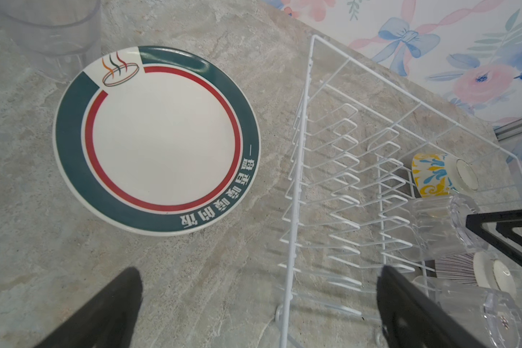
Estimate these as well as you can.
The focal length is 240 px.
Judging by the camera image, is 'the gripper is not to the left of the cup' false or true? True.
Which side border of the image, left or right, has less space between it and the cup? Left.
